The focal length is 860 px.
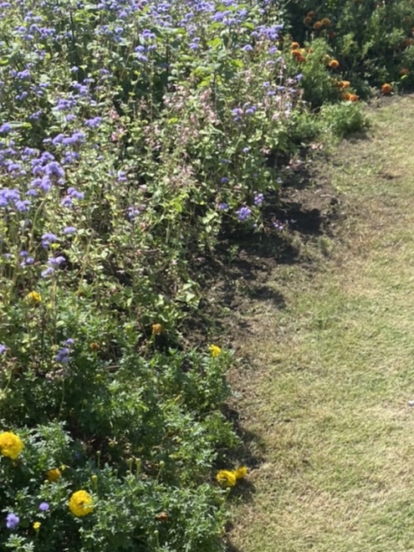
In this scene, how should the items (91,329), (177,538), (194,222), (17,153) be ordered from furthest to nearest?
(194,222)
(17,153)
(91,329)
(177,538)

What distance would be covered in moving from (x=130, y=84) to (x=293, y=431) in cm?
246

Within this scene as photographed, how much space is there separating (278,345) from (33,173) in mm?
1215

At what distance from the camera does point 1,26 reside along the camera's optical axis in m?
4.62

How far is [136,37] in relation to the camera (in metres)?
4.82

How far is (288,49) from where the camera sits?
20.0 feet

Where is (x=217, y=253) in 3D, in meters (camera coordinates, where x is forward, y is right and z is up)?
(4.27, 0.06, 0.10)

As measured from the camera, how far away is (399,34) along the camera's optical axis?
6.52 m

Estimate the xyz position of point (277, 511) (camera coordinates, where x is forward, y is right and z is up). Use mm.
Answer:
(2802, 236, -790)

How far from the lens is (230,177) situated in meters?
4.39

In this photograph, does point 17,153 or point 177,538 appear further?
point 17,153

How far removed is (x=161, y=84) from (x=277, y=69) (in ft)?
3.08

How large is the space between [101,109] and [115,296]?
4.13 ft

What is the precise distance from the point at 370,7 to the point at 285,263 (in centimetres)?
339

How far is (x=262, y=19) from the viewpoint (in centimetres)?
602

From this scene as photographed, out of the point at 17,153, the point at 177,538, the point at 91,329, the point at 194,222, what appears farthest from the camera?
the point at 194,222

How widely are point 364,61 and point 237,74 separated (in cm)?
204

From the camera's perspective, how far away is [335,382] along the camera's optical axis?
342 cm

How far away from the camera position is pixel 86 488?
232 centimetres

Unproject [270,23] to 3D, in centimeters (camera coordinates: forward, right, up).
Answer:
(599, 43, 166)

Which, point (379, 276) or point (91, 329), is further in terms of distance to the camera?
point (379, 276)

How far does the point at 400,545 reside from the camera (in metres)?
2.63
